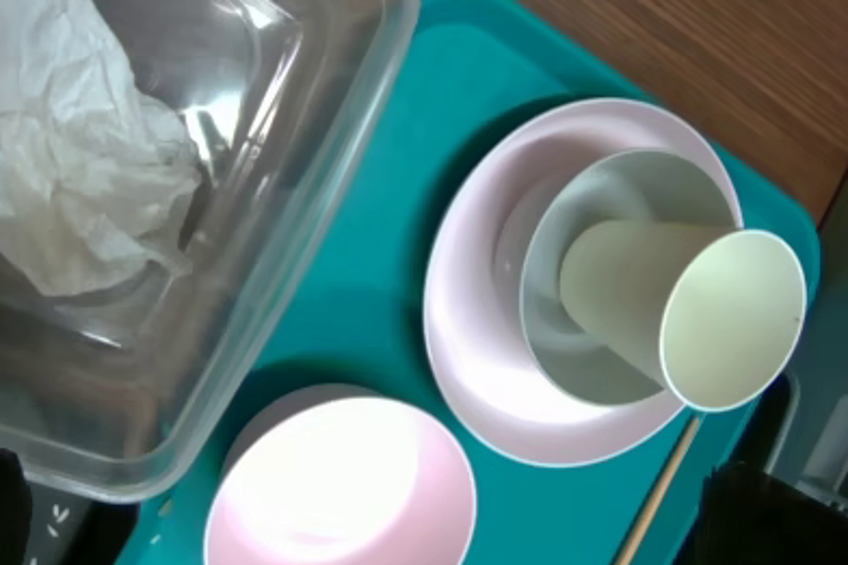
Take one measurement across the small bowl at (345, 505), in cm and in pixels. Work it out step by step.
True size ≈ 11.6 cm
Edge pixels: (213, 506), (474, 506)
Size in pixels = 474 - 213 = 261 px
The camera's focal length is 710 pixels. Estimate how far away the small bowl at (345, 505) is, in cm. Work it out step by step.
Depth = focal length * true size / size in pixels = 710 * 11.6 / 261 = 31.6 cm
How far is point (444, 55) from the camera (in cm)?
32.4
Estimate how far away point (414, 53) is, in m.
0.32
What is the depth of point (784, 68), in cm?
39.3
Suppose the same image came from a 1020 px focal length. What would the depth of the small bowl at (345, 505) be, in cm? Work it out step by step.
Depth = focal length * true size / size in pixels = 1020 * 11.6 / 261 = 45.3 cm
